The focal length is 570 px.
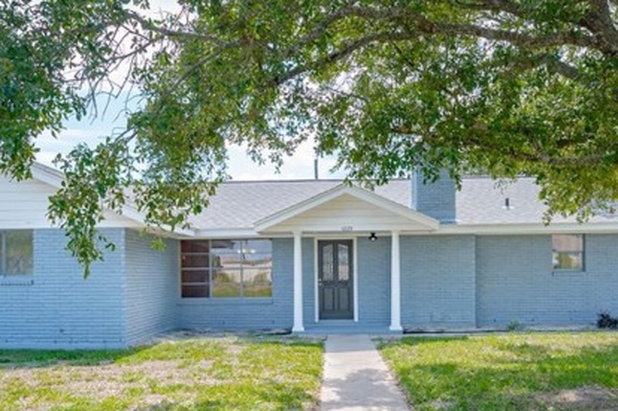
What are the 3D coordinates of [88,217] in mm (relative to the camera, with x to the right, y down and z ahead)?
(-1910, 121, 4893)

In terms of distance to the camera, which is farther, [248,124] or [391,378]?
[391,378]

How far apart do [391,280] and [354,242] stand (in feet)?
4.85

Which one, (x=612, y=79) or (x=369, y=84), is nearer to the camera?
(x=612, y=79)

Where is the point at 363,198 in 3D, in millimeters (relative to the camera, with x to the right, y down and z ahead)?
(1254, -105, 13576)

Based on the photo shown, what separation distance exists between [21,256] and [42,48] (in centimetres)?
845

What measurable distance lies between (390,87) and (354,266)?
7173 mm

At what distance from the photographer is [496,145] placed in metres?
6.65

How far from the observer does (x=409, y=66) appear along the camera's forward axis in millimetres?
7590

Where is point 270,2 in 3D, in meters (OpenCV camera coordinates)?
(-0.38, -1.90, 5.79)

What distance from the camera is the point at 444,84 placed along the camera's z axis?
268 inches

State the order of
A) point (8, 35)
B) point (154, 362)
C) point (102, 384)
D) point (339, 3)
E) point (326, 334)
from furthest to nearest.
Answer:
point (326, 334)
point (154, 362)
point (102, 384)
point (339, 3)
point (8, 35)

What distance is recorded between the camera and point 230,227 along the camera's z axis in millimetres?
14636

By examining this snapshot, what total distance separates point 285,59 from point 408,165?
1783mm

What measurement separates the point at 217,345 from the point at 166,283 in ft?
12.2

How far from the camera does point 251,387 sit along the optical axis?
7.43 metres

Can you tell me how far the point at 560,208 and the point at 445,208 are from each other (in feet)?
18.9

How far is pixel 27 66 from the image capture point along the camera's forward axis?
4499mm

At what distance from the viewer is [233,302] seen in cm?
1489

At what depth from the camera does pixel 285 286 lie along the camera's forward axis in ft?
48.9

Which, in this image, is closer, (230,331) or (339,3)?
(339,3)

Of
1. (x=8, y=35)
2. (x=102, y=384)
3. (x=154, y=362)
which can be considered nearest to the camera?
(x=8, y=35)

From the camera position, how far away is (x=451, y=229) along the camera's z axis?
14356 mm
